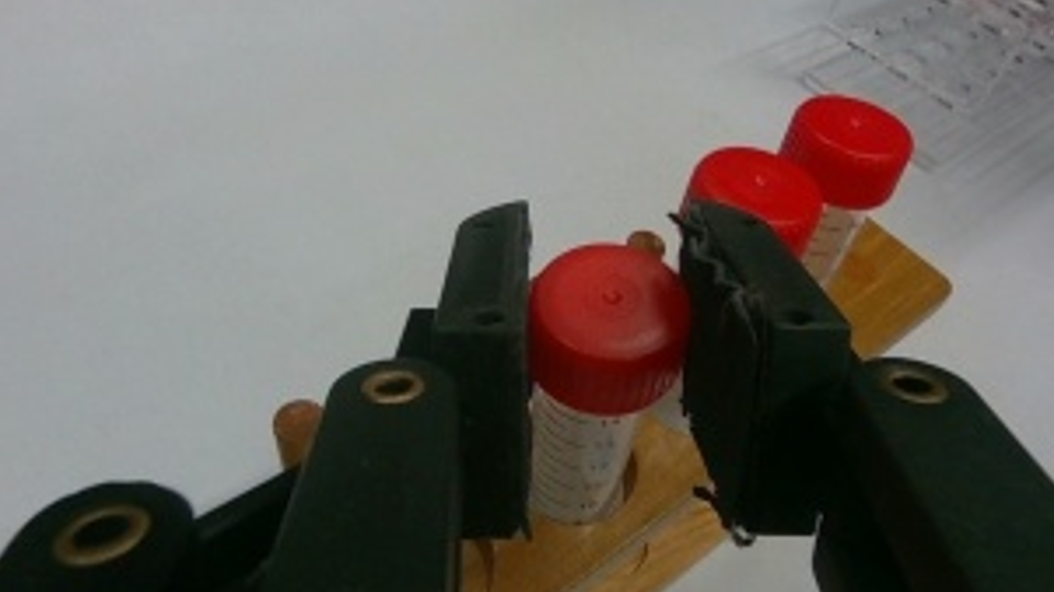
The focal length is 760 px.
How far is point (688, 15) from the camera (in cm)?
40.9
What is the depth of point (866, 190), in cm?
12.9
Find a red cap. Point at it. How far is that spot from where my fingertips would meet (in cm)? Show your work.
Where the fingertips would meet: at (606, 287), depth ≈ 11.2 cm
Red cap: at (611, 306), depth ≈ 9.2 cm
Ahead = object depth − fingertip depth = 9.2 − 11.2 = -2.0 cm
Right of the fingertips ≈ -0.1 cm
Down from the fingertips ≈ 0.1 cm
Straight-line distance = √(ahead² + right² + down²) = √((-2.0)² + (-0.1)² + 0.1²) = 2.0 cm
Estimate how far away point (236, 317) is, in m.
0.242
